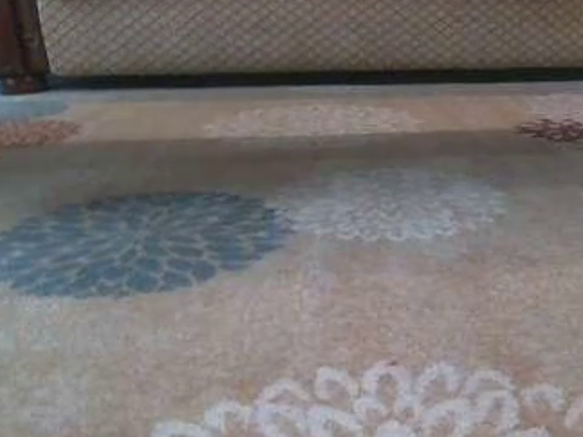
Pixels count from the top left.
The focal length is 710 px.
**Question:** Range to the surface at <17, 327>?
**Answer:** Around 70.6 cm.

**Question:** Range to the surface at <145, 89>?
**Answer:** Around 199.4 cm.

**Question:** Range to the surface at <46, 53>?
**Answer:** Around 195.9 cm.

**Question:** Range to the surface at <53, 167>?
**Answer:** Around 126.6 cm.

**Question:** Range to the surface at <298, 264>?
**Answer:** Around 80.8 cm.

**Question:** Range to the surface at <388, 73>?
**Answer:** Around 196.0 cm.

